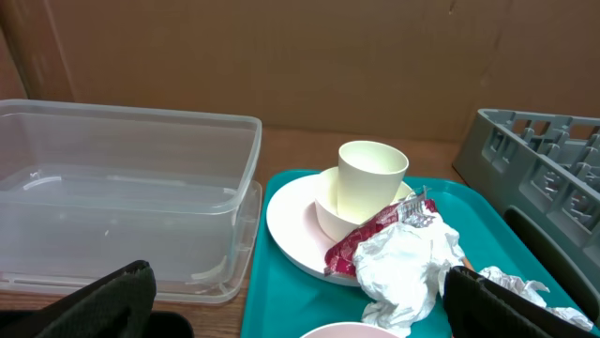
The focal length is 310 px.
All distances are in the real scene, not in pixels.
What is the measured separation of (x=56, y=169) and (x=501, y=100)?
75.5cm

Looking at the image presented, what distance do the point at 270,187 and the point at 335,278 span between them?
165 millimetres

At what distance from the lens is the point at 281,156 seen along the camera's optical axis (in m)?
0.515

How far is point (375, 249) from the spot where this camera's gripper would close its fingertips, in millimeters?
168

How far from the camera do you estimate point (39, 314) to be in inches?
2.41

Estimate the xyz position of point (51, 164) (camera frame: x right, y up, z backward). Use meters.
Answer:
(-0.349, 0.007, -0.421)

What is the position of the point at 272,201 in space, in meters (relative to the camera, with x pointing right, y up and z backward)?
(-0.034, -0.037, -0.362)

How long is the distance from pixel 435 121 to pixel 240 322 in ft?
1.717

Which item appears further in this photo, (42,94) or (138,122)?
(42,94)

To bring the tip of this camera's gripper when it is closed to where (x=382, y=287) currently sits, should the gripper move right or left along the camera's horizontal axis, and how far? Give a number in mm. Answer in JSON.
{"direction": "right", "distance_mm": 64}

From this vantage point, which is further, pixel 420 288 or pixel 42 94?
pixel 42 94

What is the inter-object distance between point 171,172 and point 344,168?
0.247m

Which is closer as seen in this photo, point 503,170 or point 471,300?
point 471,300

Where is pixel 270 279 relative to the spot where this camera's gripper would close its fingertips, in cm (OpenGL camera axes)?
(-2.8, -7.1, -19.8)

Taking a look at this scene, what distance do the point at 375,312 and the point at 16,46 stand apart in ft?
2.428

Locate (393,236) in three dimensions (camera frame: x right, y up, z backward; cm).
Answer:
(7.8, -5.6, -25.8)

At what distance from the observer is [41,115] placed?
385mm

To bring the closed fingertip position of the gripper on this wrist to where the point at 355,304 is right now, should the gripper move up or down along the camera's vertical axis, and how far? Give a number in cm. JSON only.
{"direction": "down", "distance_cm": 8.8}

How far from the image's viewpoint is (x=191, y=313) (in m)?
0.258

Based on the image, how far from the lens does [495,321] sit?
72 millimetres

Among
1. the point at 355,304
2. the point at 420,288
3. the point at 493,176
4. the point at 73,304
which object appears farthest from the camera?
the point at 493,176

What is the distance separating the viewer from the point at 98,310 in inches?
2.76

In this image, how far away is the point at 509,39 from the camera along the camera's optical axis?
20.80 inches

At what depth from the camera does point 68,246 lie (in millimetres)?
291

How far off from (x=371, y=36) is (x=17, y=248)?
555 millimetres

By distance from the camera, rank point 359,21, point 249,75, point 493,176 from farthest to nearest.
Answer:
point 249,75, point 359,21, point 493,176

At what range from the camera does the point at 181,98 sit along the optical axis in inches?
23.60
